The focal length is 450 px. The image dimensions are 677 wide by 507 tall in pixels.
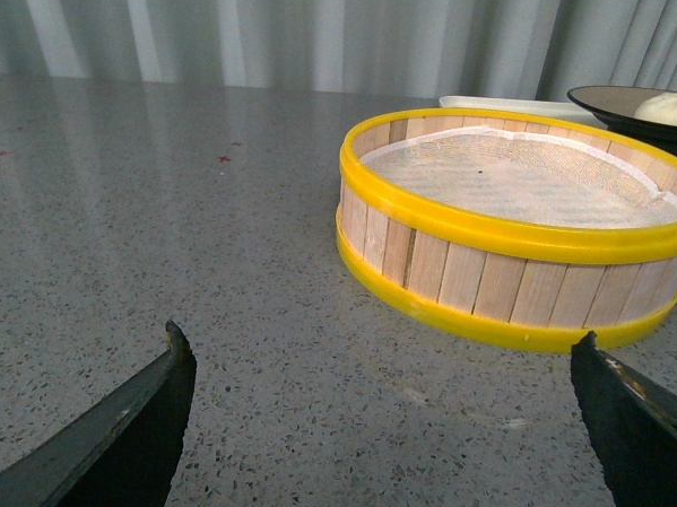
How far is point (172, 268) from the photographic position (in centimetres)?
27.1

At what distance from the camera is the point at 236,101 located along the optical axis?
65.7cm

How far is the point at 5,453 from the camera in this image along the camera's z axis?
0.16 metres

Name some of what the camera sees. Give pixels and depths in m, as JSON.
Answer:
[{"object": "basket", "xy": [509, 234], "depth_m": 0.195}]

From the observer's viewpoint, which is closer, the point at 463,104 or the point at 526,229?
the point at 526,229

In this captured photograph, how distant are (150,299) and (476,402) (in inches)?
6.82

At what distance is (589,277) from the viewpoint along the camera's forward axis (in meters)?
0.20

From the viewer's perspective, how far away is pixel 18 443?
16.6 centimetres

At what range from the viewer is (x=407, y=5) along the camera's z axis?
0.68 metres

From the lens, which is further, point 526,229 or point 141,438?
point 526,229

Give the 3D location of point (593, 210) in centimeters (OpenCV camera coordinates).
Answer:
(17.4, -2.9, 30.5)

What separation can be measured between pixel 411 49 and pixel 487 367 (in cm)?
62.7

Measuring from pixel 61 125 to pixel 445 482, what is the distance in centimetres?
55.3

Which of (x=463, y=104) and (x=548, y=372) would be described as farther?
(x=463, y=104)

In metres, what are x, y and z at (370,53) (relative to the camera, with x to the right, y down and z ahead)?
(0.051, -0.320, 0.725)

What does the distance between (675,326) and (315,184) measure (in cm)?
27.2

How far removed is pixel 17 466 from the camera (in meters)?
0.06

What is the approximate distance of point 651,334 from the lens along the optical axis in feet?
0.78
